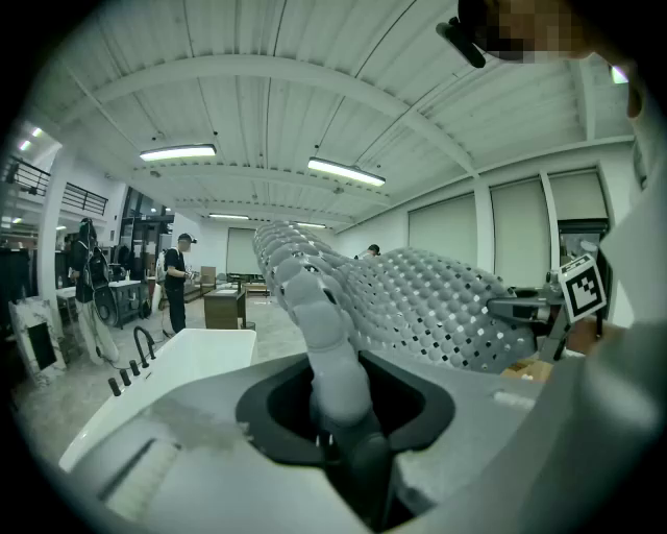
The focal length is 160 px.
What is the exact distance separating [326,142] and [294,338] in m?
2.657

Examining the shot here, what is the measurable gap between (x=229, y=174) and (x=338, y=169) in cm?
188.9

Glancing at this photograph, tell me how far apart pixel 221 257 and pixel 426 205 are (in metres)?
5.412

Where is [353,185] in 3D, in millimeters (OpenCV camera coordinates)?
(347, -1680, 2897)

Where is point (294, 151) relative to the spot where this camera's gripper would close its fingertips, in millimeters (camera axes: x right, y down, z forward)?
(-616, -1767, 1825)

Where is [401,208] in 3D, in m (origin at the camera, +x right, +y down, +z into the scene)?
(1.423, -1.342, 3.158)

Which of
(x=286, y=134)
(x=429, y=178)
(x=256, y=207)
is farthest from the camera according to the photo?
(x=256, y=207)

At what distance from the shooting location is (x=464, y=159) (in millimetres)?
1497

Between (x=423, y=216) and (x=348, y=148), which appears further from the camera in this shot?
(x=423, y=216)

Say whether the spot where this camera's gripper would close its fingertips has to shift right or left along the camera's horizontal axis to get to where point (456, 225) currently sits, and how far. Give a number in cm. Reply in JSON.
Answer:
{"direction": "right", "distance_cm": 191.4}

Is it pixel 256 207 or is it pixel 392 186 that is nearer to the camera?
pixel 392 186

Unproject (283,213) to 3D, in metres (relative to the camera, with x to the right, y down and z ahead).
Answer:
(-1.451, -1.564, 4.109)

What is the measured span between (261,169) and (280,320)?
2.652 metres

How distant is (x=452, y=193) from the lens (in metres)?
2.074

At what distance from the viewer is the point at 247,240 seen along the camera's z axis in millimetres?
4296

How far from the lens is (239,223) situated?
4126mm

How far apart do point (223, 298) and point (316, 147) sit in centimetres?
226.7

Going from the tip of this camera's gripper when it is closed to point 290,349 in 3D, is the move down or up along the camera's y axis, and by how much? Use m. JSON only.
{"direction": "down", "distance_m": 0.906}

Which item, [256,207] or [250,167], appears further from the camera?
[256,207]

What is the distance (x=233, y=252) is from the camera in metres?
4.190

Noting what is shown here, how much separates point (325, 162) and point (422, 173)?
5.416 feet

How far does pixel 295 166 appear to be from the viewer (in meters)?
2.351

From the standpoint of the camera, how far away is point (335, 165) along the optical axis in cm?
176.1

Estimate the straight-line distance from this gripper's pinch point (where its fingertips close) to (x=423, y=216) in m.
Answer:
3.237

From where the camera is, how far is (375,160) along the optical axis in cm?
204.8

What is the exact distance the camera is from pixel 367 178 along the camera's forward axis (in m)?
1.995

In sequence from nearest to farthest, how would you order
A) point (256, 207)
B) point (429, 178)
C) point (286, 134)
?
1. point (286, 134)
2. point (429, 178)
3. point (256, 207)
